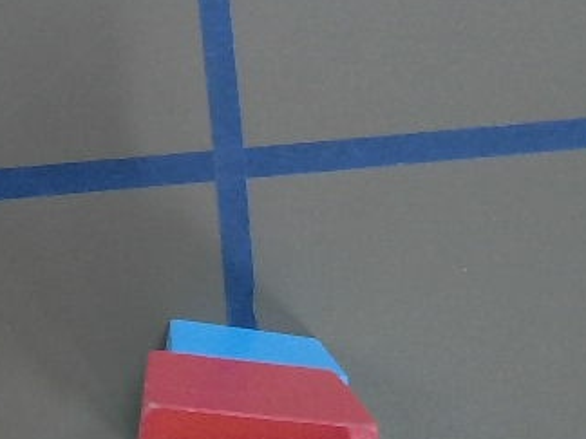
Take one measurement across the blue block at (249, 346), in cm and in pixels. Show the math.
Actual size ~ 5.2 cm
Edge pixels: (169, 332), (336, 361)
Size in the image = sqrt((336 - 169)**2 + (361 - 332)**2) = 169 px
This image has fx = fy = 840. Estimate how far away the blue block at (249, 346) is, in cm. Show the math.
Depth = focal length * actual size / size in the image = 840 * 5.2 / 169 = 25.8 cm
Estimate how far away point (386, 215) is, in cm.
27.5
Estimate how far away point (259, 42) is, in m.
0.27
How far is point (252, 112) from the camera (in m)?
0.27
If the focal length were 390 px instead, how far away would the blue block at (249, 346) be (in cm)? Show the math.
Depth = focal length * actual size / size in the image = 390 * 5.2 / 169 = 12.0 cm
